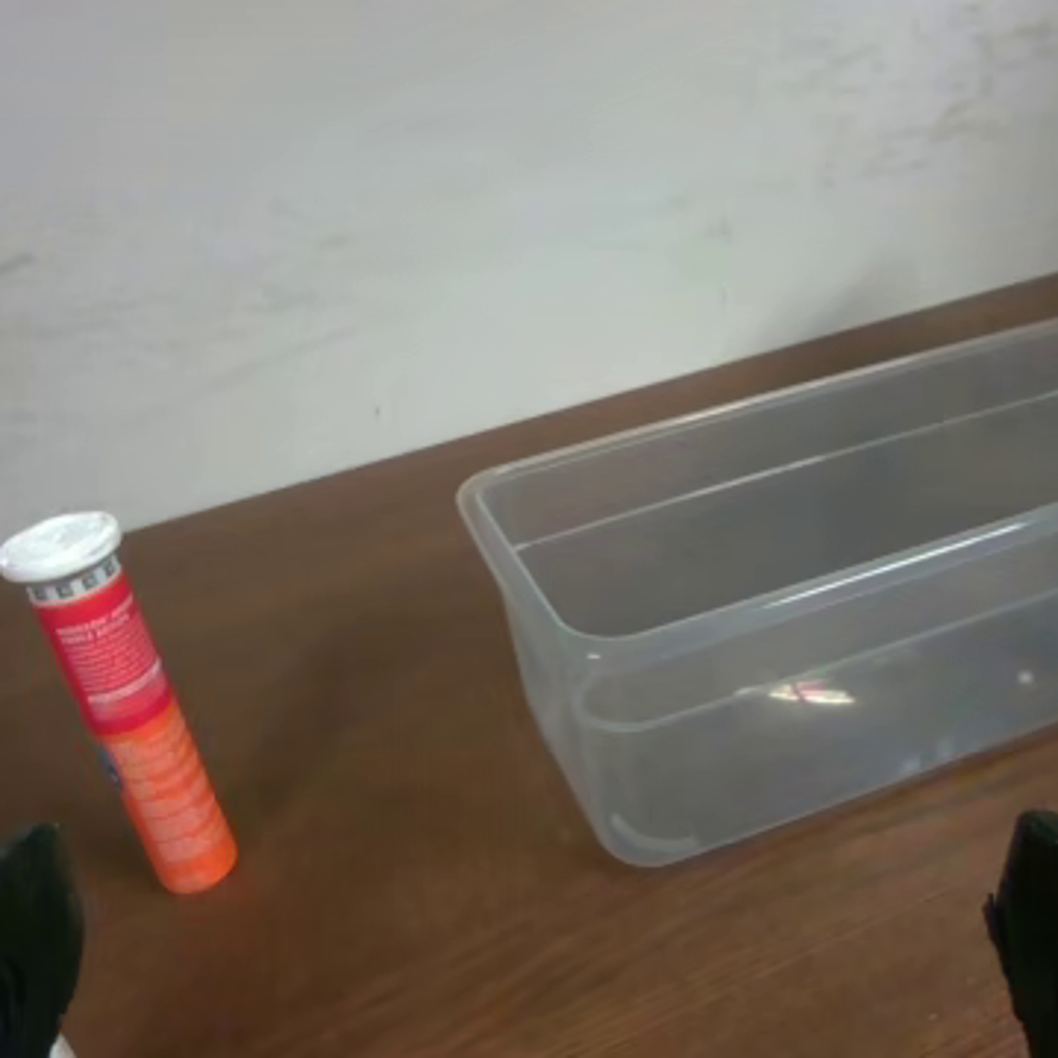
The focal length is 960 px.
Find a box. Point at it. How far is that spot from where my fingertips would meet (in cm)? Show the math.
Where the fingertips would meet: pixel (536, 869), depth ≈ 9.5 cm
Box: pixel (859, 648), depth ≈ 29.3 cm
Ahead = object depth − fingertip depth = 29.3 − 9.5 = 19.8 cm
Right of the fingertips ≈ 9.7 cm
Down from the fingertips ≈ 0.2 cm
Total distance = √(ahead² + right² + down²) = √(19.8² + 9.7² + 0.2²) = 22.0 cm
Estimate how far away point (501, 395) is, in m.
0.68
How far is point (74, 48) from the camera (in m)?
0.51
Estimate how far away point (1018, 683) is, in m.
0.33
